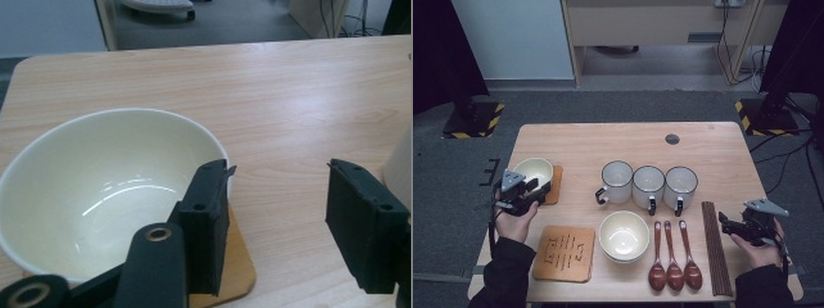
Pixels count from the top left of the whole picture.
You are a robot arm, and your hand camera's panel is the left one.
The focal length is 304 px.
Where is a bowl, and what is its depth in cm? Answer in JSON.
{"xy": [105, 188], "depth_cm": 21.6}
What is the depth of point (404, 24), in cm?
135.7
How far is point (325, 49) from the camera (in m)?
0.452
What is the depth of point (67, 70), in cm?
34.7
